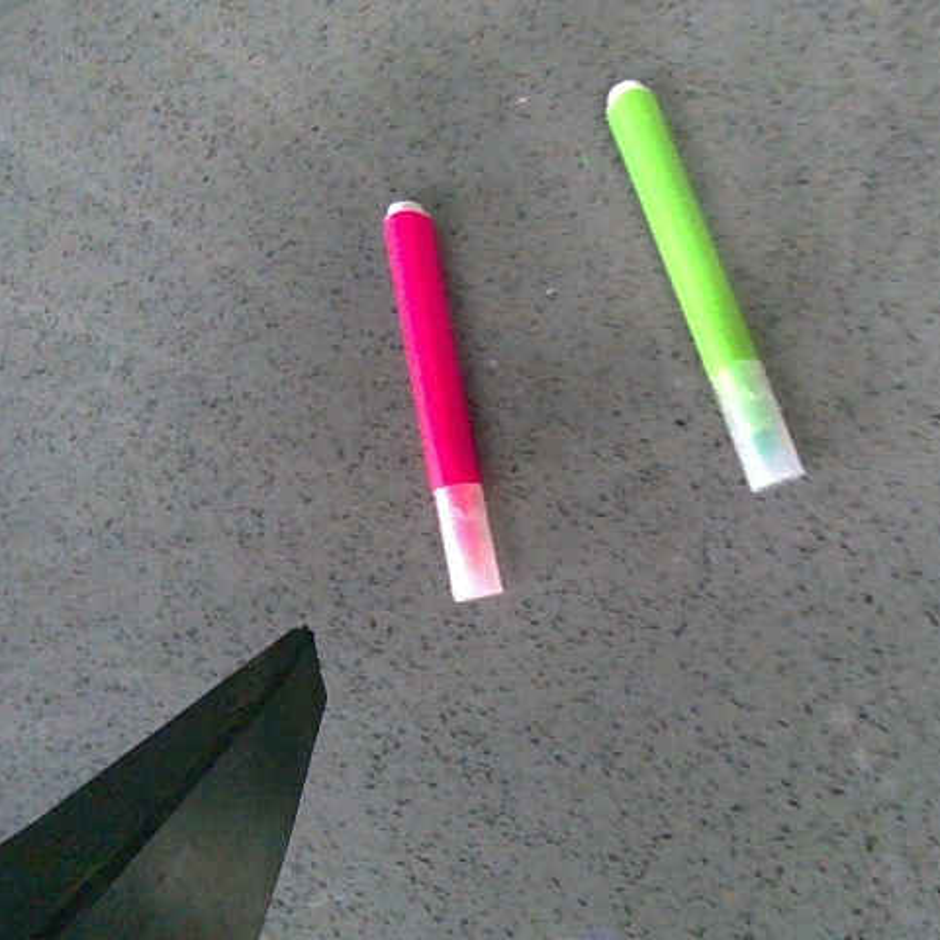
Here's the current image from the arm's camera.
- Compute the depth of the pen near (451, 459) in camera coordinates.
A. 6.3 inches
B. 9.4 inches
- B
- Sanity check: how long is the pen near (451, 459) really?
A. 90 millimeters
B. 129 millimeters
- B
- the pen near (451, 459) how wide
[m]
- 0.015 meters
